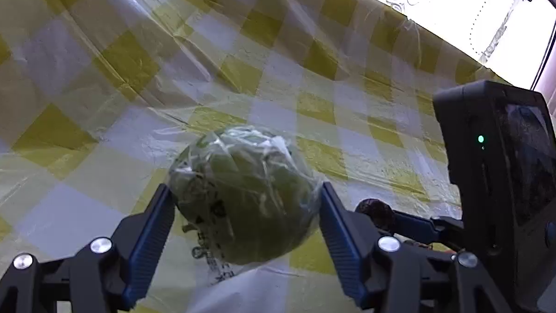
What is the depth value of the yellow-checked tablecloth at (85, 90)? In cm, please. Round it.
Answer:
23 cm
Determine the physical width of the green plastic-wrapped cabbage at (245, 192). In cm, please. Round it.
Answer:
5 cm
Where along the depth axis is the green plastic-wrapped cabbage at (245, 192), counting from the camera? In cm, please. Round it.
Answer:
9 cm
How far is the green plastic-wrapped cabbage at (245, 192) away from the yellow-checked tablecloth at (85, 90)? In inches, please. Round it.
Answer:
8 in
